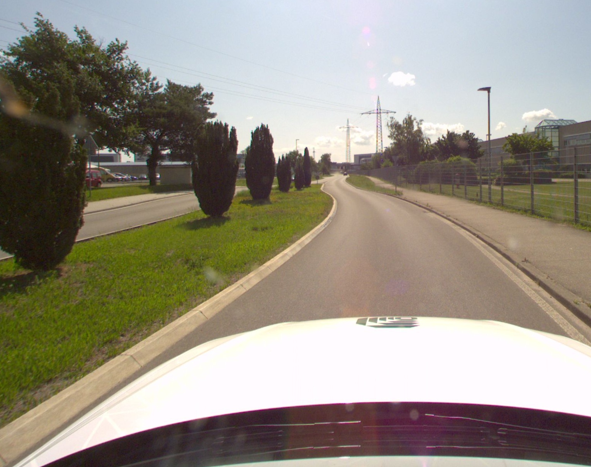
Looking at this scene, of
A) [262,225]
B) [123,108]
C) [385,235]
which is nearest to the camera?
[385,235]

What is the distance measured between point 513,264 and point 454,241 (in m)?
2.44

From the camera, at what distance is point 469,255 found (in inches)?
264

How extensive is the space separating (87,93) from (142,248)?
2696 centimetres

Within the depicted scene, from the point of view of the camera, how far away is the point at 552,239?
709 centimetres

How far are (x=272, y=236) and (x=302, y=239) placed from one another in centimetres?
84

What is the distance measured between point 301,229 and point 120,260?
4.36 metres

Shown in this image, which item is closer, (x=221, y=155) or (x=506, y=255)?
(x=506, y=255)

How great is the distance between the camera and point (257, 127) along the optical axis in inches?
775

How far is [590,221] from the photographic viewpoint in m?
7.73

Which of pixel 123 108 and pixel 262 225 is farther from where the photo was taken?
pixel 123 108

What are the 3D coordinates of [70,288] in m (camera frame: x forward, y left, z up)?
(5.66, 2.72, -0.62)

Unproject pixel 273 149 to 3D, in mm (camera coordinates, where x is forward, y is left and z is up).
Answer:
(19976, 1033, 4353)

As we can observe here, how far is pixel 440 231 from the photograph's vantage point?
9604 mm

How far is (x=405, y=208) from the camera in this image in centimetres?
1668

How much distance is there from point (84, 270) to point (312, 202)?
13.9 meters

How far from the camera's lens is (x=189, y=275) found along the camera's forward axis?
609cm

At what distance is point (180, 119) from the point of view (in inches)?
1373

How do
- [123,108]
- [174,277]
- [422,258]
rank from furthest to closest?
[123,108] > [422,258] > [174,277]

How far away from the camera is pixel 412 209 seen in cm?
1582

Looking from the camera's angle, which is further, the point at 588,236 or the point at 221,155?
the point at 221,155

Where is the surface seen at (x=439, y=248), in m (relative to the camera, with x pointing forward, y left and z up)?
(7.46, -2.99, -0.35)

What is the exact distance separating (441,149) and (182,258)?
199ft
